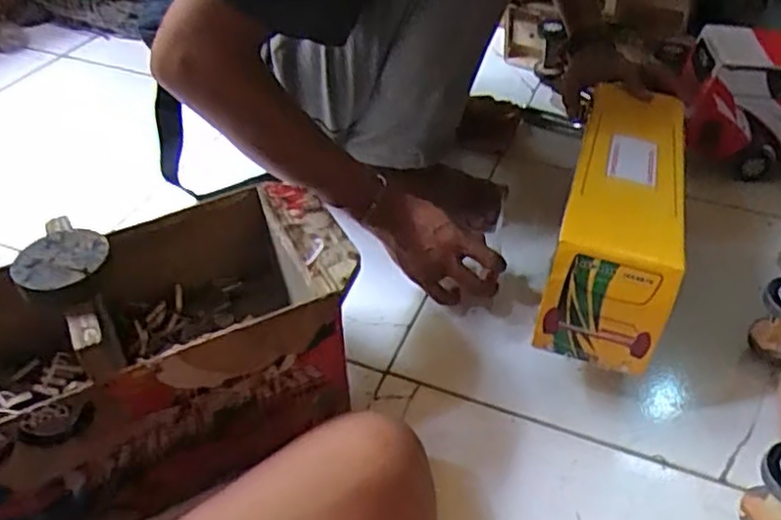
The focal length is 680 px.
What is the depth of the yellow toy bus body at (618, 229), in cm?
67.9
